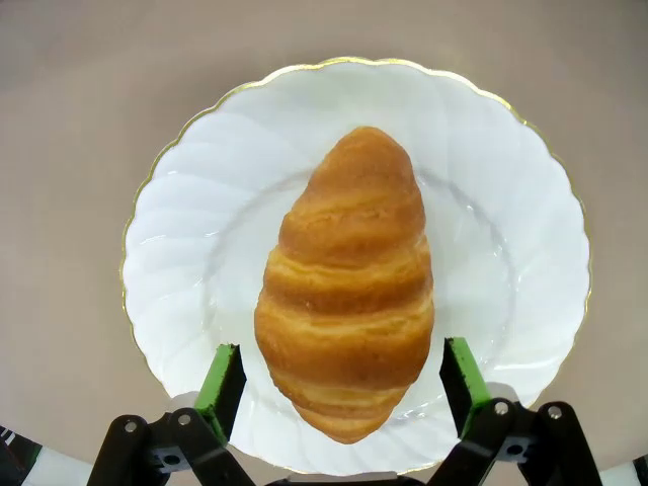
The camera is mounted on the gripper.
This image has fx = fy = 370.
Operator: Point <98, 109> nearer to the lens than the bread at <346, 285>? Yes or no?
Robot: no
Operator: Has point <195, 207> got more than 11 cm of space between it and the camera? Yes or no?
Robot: yes
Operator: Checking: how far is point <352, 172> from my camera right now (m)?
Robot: That's 0.112 m.
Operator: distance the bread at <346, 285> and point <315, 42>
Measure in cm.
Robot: It's about 9.1 cm.
